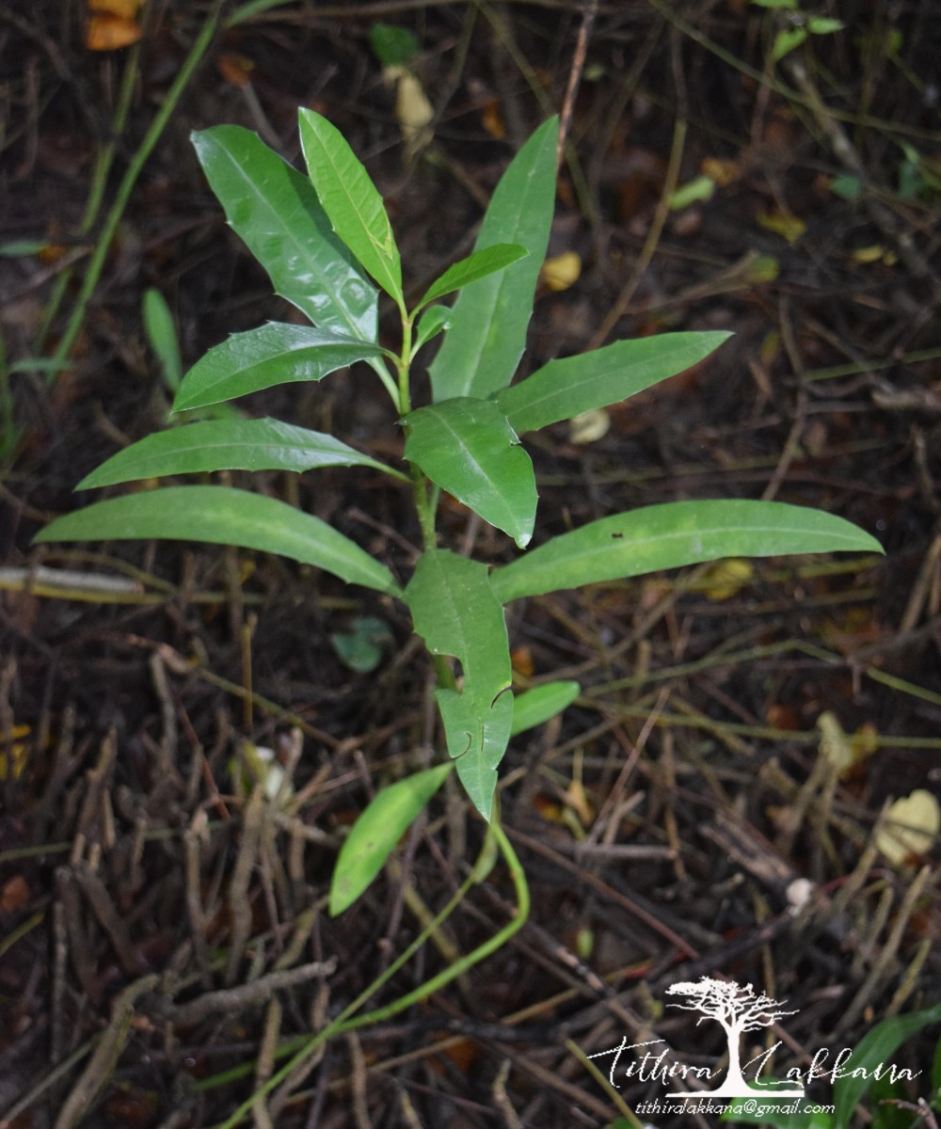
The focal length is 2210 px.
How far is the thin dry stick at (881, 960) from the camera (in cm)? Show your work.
Opposite edges: (928, 865), (843, 1031)
Actual span ≈ 6.8 cm
Span in pixels = √((928 − 843)² + (1031 − 865)²) = 186 px
Depth = focal length × actual span / span in pixels = 2210 × 6.8 / 186 = 80.8 cm
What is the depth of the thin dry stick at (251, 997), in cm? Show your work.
Opposite edges: (169, 1018), (335, 965)
Actual span ≈ 6.1 cm
Span in pixels = √((335 − 169)² + (1018 − 965)²) = 174 px
Depth = focal length × actual span / span in pixels = 2210 × 6.1 / 174 = 77.5 cm
